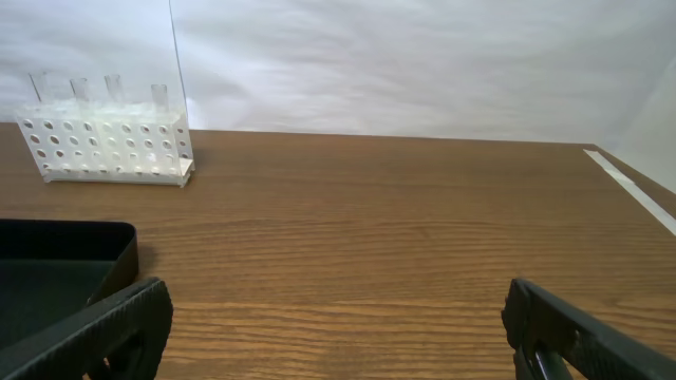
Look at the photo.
With respect to the fingers, the white perforated rack at (x=113, y=141) is located on the left.
Relative to the gripper, the black tray at (x=69, y=260) is on the left.
Along the gripper's pointing direction, the white perforated rack at (x=113, y=141) lies ahead of the fingertips by 30.0 cm.
